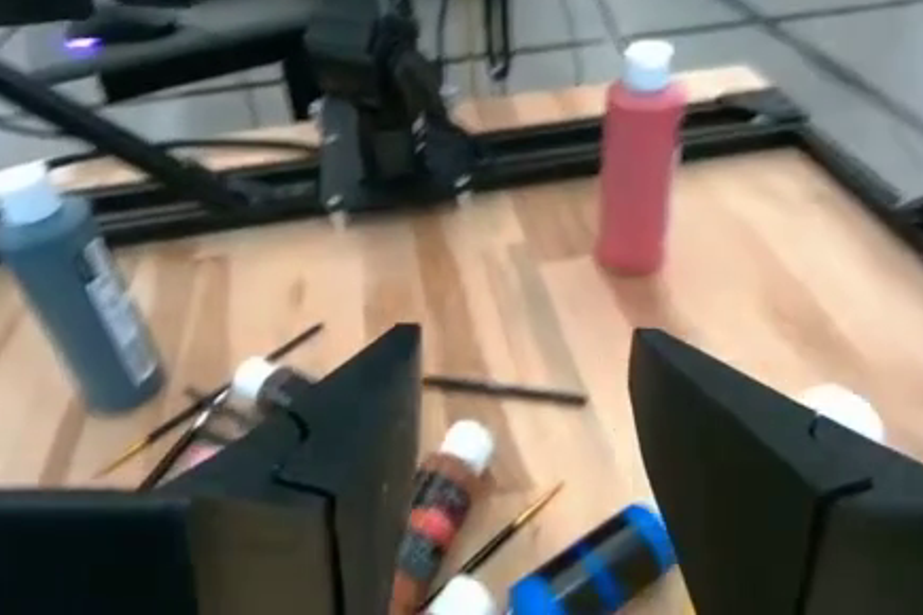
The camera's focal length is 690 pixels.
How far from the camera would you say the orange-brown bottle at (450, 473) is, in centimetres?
34.8
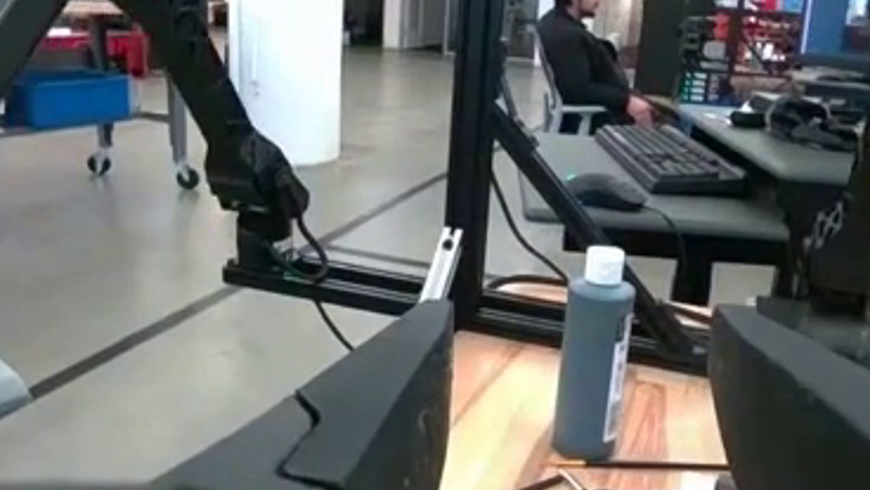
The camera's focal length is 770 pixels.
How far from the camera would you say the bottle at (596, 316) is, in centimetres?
55.1
